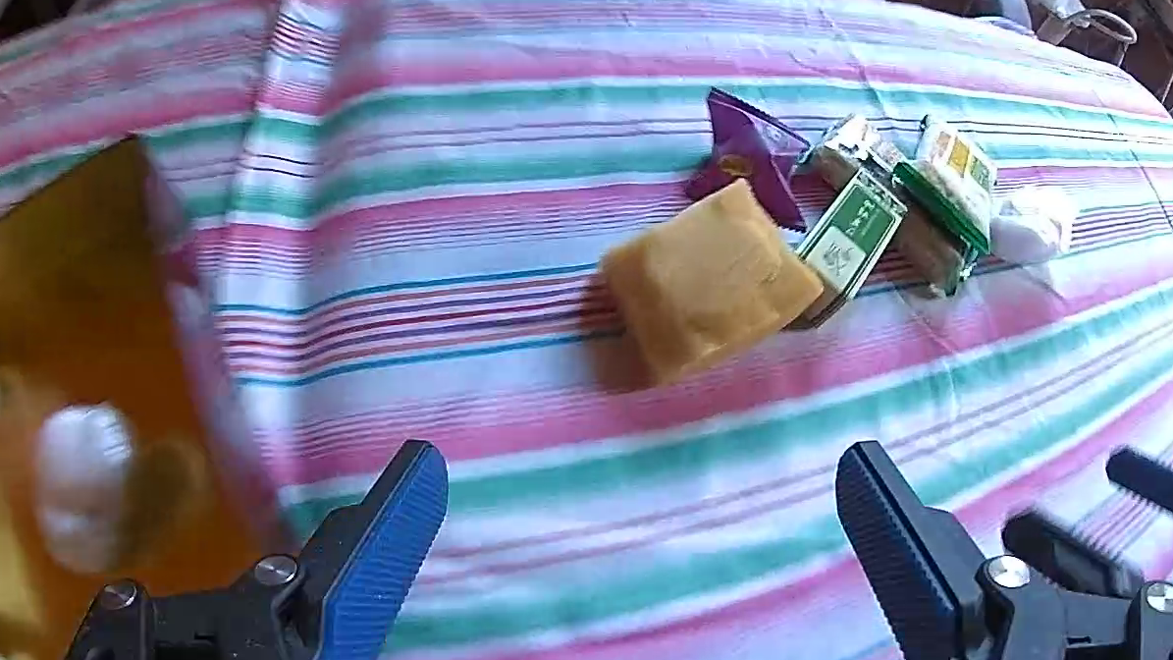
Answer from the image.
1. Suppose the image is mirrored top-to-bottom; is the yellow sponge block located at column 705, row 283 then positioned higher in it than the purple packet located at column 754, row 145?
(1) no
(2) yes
(2) yes
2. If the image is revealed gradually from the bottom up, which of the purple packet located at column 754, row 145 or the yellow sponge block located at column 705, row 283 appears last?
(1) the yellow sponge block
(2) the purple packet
(2) the purple packet
